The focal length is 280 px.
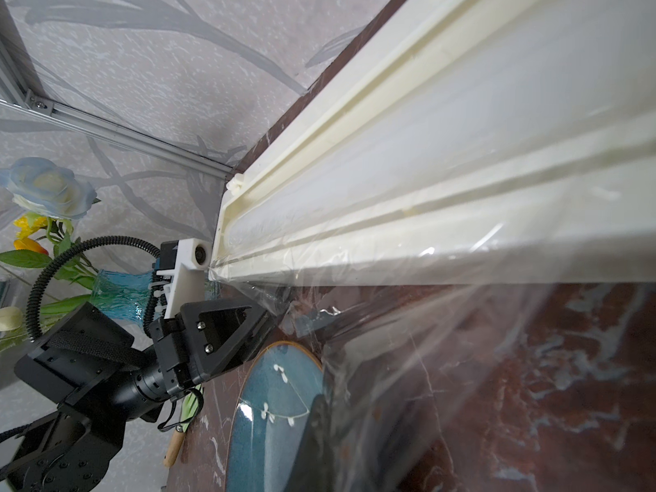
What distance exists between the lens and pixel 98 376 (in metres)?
0.256

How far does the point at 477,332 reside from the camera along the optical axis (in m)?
0.133

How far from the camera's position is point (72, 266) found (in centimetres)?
46.2

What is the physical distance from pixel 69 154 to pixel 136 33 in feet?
1.190

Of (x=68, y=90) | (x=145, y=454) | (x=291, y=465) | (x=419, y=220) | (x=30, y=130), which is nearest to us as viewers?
(x=419, y=220)

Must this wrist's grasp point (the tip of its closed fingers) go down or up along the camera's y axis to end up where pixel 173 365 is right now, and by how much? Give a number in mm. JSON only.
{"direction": "down", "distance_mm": 44}

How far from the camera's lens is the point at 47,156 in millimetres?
561

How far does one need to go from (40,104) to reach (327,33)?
1.933ft

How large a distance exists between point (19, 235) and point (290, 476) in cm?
50.2

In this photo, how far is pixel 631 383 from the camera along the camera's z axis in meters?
0.091

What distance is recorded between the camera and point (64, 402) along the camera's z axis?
247 mm

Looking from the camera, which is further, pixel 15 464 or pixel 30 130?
pixel 30 130

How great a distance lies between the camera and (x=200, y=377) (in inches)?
9.48

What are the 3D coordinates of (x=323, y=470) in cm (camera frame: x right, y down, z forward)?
(-0.1, 4.8, 6.3)

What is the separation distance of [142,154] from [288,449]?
0.684 meters

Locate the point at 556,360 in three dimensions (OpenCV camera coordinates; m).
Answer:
(0.089, 0.042, 0.108)

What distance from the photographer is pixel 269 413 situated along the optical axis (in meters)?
0.257

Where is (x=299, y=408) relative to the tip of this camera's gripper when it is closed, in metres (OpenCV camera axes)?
(-0.024, 0.072, 0.130)

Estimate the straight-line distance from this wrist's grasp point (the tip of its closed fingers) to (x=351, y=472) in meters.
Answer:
0.034

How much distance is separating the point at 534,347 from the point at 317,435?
3.83 inches

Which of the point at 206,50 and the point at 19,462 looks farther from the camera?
the point at 206,50

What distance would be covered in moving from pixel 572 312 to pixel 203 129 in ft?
2.114

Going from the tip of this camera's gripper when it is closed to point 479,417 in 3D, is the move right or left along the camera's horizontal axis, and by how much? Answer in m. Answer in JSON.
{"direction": "right", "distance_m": 0.069}

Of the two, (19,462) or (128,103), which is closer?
(19,462)

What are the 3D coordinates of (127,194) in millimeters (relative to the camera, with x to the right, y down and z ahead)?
(-460, -109, 631)

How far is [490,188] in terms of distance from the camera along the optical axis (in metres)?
0.065

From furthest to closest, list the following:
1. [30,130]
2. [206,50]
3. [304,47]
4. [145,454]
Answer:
[145,454], [30,130], [206,50], [304,47]
